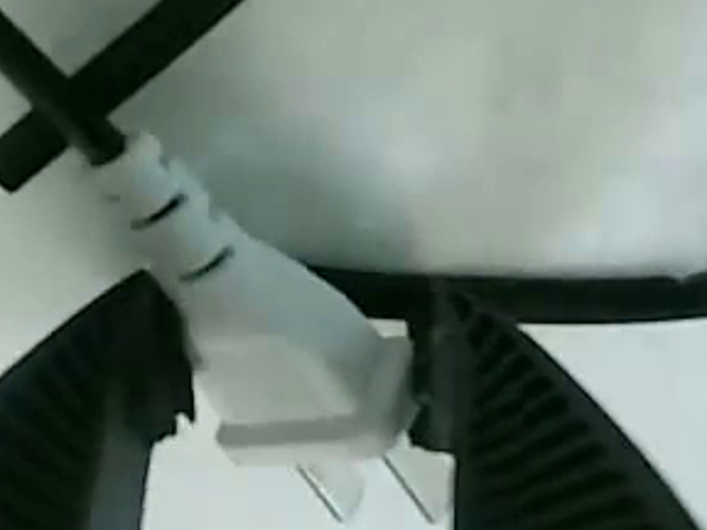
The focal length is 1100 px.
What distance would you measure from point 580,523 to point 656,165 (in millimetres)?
51

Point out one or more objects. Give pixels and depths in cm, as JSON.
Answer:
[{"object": "white plug", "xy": [281, 374], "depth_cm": 12.4}]

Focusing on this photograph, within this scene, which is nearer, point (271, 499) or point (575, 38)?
point (575, 38)

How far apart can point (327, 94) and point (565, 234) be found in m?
0.034

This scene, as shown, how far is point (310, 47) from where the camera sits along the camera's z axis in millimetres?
115

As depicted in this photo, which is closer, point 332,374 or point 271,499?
point 332,374

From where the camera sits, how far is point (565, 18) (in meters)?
0.118

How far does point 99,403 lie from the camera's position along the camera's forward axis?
105 millimetres

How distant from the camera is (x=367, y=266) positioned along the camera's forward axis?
13.1cm

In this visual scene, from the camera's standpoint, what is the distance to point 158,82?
0.114m

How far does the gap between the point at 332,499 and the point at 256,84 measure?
5.8cm

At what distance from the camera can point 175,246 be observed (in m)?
0.119

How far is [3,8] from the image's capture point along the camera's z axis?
108mm

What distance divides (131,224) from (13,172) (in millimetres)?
14

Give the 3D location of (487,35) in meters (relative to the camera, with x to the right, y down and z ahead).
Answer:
(0.014, -0.025, 0.118)

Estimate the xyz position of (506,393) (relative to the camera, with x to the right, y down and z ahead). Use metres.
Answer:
(0.015, 0.012, 0.108)

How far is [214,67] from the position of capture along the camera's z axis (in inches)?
4.50

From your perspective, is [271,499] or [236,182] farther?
[271,499]
